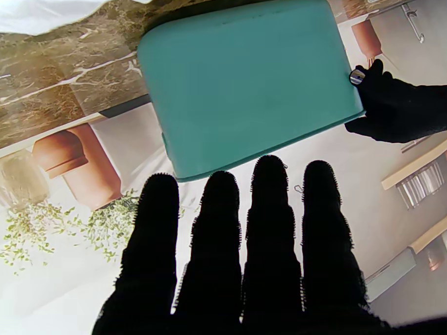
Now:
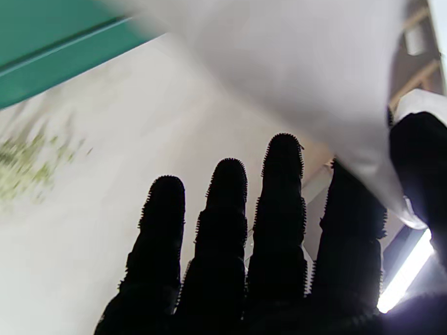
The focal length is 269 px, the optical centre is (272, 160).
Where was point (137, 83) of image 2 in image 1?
hidden
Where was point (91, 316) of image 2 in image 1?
out of view
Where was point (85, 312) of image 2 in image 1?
out of view
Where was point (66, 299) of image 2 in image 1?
out of view
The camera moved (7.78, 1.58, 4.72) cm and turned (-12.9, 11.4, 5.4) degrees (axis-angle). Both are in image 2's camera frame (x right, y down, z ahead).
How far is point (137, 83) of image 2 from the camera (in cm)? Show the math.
Same point in image 1: hidden, so can't triangulate
Estimated depth ~ 54.7 cm
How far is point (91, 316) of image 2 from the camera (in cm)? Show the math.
Same point in image 1: out of view, so can't triangulate
Estimated depth ~ 56.4 cm
